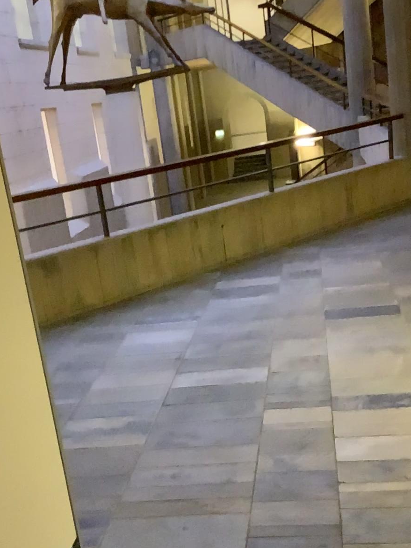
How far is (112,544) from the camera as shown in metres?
2.46

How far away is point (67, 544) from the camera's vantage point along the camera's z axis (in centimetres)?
225

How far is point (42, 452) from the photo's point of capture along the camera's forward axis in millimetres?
2144

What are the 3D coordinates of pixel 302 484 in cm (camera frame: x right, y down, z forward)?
(35, 77, 270)

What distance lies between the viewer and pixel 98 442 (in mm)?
3277

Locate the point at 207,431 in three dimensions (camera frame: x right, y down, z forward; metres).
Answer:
(0.01, 0.69, 3.24)

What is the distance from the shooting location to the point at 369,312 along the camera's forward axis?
4473mm

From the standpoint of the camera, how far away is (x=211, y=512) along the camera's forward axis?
260cm

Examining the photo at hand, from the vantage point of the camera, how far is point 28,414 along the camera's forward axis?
81.5 inches

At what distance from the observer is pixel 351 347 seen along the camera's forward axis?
3.95 meters

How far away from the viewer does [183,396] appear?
12.0ft

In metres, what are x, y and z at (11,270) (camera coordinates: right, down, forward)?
(-0.54, -0.01, 2.08)
